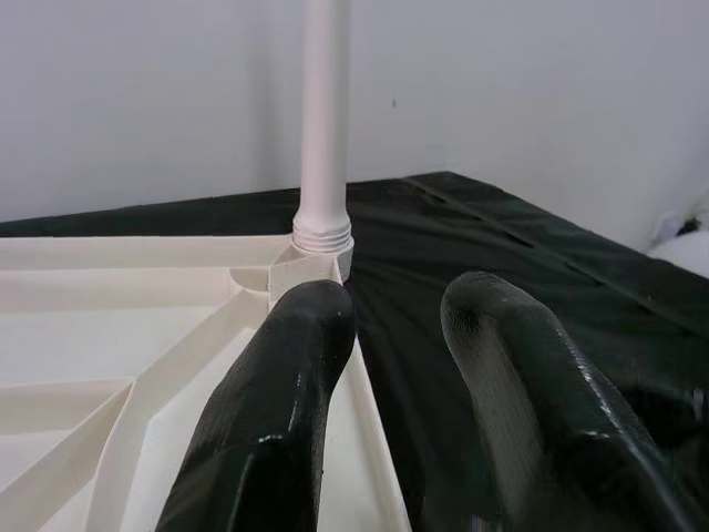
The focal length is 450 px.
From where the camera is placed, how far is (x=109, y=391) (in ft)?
0.696

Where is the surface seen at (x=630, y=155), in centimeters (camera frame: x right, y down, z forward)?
(53.0, -21.1, 85.0)

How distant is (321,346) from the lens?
2.80 inches

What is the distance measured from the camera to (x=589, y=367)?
0.063 metres

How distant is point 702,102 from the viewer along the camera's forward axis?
2.821 feet

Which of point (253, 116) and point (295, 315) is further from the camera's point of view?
point (253, 116)

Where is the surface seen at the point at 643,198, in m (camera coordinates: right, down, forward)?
(0.588, -0.135, 0.902)

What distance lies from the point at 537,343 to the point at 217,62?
1.681 ft

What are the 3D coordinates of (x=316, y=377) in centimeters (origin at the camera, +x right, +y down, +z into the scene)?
(-0.6, 1.7, 6.5)

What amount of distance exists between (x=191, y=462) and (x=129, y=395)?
0.586ft

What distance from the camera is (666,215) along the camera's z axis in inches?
37.27

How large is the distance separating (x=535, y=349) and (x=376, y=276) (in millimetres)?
336

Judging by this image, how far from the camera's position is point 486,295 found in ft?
0.275

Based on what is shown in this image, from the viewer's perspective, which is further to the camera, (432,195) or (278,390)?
(432,195)

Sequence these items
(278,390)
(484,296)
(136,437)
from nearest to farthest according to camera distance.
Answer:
(278,390)
(484,296)
(136,437)

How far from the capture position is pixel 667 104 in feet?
2.755

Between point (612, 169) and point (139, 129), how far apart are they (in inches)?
32.20

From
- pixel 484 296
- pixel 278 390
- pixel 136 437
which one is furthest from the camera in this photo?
pixel 136 437

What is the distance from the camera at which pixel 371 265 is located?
41.9 cm

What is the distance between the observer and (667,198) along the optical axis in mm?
927

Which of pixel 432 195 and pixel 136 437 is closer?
pixel 136 437

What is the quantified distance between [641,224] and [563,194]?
24.0 cm

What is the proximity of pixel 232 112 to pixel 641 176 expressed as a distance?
2.636 feet
